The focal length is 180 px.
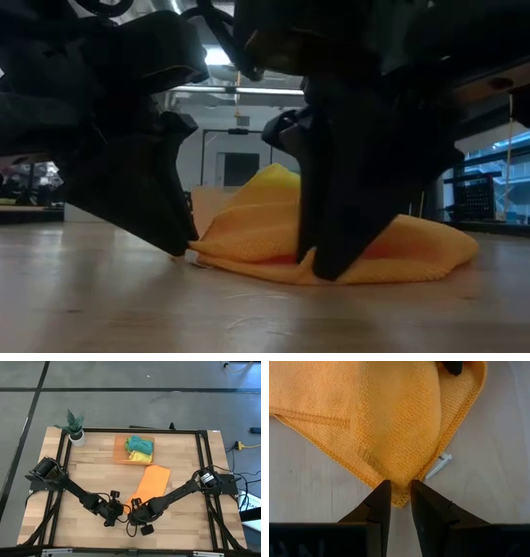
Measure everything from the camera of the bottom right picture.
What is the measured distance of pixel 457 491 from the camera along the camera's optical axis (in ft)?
0.393

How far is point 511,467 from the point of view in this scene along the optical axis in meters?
0.119

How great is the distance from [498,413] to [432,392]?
0.049 m

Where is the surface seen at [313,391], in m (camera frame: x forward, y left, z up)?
(0.159, 0.081, 0.063)

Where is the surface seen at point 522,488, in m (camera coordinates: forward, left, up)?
(0.115, -0.075, -0.018)

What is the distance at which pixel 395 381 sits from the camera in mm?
121

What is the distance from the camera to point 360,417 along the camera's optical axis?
0.378 feet

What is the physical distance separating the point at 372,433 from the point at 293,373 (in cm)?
12.1

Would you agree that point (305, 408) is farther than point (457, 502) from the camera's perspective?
Yes

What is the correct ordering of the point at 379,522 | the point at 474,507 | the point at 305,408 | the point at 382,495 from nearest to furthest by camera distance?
the point at 379,522 → the point at 382,495 → the point at 474,507 → the point at 305,408

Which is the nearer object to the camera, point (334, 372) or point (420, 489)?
point (420, 489)

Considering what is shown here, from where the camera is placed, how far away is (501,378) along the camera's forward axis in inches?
5.39

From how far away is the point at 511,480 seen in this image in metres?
0.117

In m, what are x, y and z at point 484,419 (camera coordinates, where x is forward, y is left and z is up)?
(0.130, -0.059, 0.028)

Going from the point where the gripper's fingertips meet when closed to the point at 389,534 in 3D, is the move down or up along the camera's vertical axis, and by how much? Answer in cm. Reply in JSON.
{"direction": "down", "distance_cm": 3.1}

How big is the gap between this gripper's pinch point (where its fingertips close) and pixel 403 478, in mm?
14

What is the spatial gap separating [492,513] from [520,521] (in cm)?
1.5

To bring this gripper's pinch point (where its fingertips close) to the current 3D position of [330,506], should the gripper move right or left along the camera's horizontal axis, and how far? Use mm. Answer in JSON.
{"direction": "left", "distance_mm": 53}

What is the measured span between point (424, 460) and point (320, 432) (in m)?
0.092

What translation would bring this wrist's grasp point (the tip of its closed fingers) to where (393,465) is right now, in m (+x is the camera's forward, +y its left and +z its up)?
(0.013, 0.005, 0.016)

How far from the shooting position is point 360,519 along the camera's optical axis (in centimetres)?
6.0

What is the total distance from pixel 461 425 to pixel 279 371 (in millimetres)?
184

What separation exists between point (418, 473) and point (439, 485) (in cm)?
1.6

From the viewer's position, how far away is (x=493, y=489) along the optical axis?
11.7 cm

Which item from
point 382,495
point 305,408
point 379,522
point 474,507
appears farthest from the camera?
point 305,408

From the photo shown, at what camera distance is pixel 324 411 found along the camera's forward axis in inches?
5.92

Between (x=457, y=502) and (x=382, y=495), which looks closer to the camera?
(x=382, y=495)
